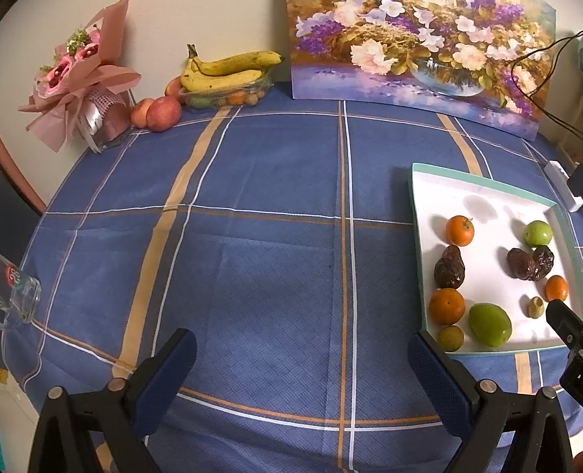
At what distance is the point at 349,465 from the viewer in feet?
0.46

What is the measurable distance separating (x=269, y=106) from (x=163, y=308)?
38.7 centimetres

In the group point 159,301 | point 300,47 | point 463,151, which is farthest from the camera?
point 300,47

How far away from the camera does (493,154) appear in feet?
1.09

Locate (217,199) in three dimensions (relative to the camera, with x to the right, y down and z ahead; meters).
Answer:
(-0.093, -0.048, 0.309)

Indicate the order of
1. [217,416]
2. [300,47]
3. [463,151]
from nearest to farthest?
1. [217,416]
2. [463,151]
3. [300,47]

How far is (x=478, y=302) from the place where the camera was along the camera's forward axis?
20.7 centimetres

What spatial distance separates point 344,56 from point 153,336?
0.51 m

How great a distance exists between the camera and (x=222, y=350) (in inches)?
8.22

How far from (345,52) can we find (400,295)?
41.2 centimetres

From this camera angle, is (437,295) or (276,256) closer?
(437,295)

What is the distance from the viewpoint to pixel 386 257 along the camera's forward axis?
248 millimetres

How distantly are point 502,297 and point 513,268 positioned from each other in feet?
0.13

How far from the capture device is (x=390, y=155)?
330 mm

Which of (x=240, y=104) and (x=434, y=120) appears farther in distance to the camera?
(x=240, y=104)

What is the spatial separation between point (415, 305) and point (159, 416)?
22.7 cm

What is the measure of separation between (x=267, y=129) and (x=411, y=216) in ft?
0.84

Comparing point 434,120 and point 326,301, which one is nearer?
point 326,301

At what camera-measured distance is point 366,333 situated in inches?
8.19

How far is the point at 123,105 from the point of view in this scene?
39.9 cm

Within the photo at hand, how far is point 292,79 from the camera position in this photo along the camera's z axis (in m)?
0.41

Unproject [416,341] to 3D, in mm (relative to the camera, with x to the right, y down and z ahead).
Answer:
(52, 43, 89)

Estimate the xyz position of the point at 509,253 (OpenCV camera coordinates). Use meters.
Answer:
(0.260, 0.015, 0.220)
